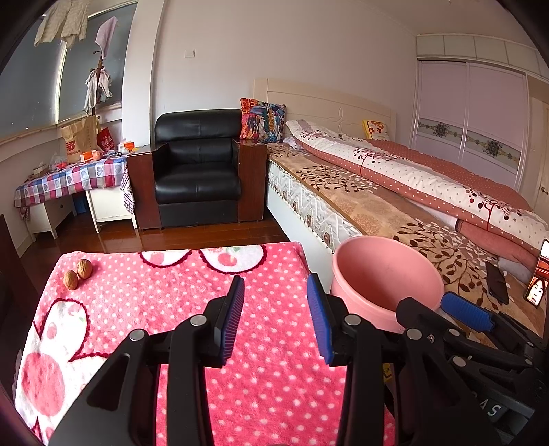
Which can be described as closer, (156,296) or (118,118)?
(156,296)

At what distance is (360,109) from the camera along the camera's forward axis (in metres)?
1.919

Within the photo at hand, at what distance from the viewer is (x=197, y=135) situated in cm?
153.3

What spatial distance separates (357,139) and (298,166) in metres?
1.010

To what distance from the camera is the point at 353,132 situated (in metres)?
2.007

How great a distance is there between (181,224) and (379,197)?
3.913 ft

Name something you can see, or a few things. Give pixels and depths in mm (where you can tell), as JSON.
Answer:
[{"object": "pink bucket", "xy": [384, 274], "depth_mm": 436}, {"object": "checked-cloth side table", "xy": [72, 178]}, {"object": "bench", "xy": [178, 309], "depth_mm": 264}, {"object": "bed", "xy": [394, 192], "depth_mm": 742}, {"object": "black leather armchair", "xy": [196, 165], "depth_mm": 1441}]

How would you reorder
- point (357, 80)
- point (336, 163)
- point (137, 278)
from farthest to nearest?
1. point (357, 80)
2. point (336, 163)
3. point (137, 278)

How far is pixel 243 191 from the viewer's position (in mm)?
1359

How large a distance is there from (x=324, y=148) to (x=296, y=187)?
1.185 feet

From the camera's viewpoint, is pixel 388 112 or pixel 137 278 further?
pixel 388 112

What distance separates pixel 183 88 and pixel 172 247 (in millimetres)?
1396

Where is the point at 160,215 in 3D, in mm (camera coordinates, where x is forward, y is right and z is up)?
(1252, -764, 69)

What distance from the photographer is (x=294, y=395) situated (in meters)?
0.173

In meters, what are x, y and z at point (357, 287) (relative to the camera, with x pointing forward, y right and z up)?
(0.456, 0.192, -0.144)

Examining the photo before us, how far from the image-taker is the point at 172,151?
145.9 centimetres

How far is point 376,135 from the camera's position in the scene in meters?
1.941

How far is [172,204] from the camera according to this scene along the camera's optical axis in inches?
48.64
